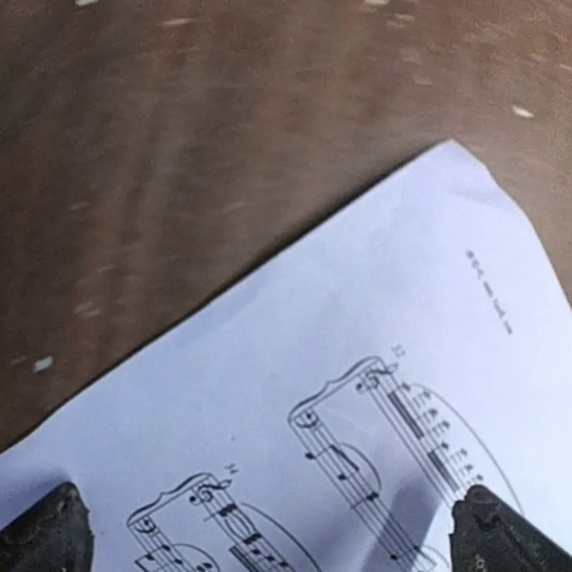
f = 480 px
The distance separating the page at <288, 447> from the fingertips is 0.7in.
